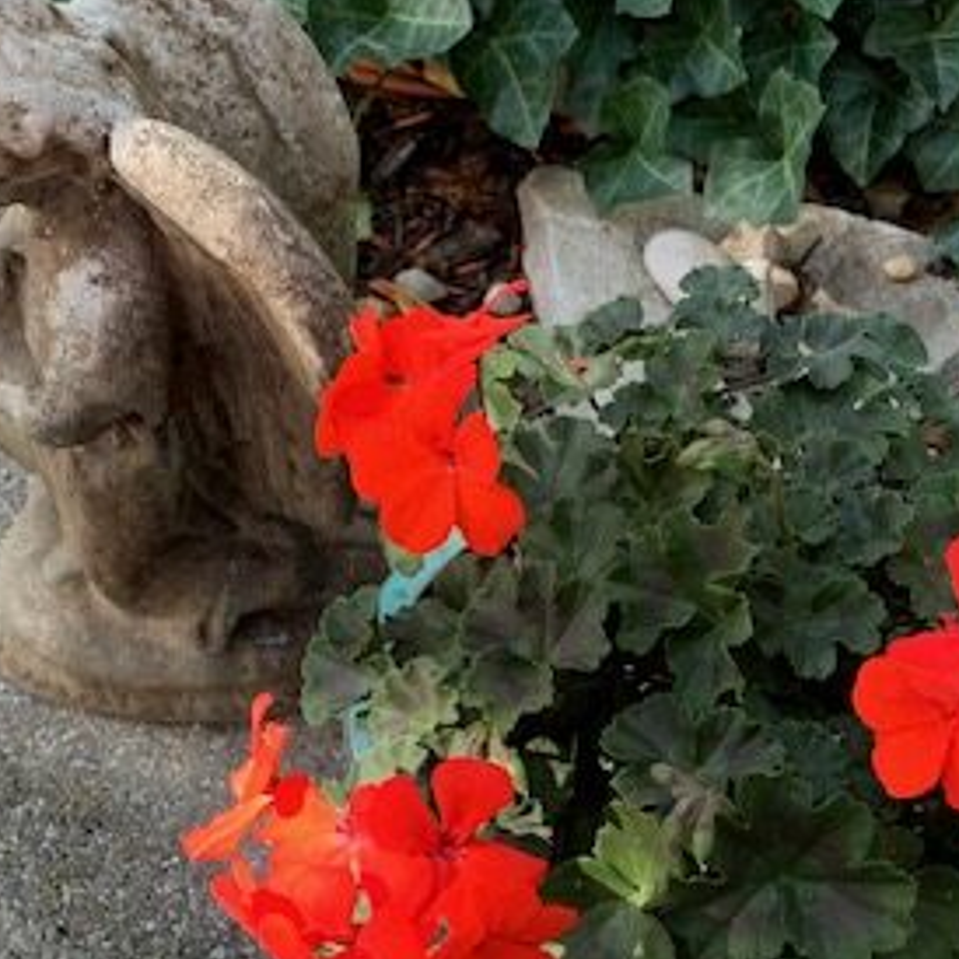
Measure the angel statue wing located at 243,327 to the stone angel statue located at 120,295, straight line. Report lengths in millimetres. A rough figure will do. Answer in JSON.
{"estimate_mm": 45}
